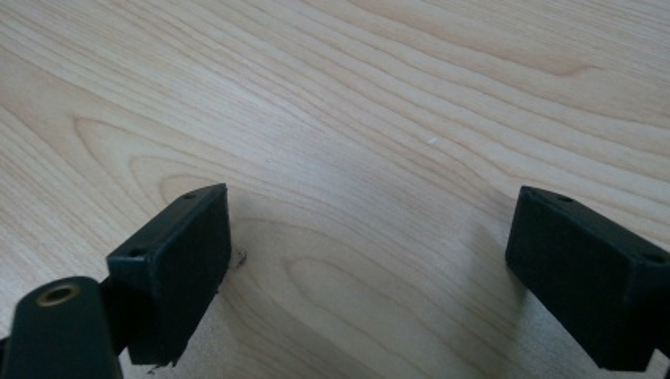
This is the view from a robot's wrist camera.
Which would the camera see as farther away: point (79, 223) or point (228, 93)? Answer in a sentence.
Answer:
Point (228, 93) lies farther out.
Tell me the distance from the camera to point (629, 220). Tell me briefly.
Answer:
Roughly 0.105m from the viewpoint.
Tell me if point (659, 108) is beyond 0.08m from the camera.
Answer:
Yes.
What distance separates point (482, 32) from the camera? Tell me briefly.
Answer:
Around 0.145m.
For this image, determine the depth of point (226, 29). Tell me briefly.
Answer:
Roughly 0.147m from the viewpoint.
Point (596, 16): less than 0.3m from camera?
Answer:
Yes.
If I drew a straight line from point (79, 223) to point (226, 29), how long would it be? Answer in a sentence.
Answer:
The distance is about 0.095m.
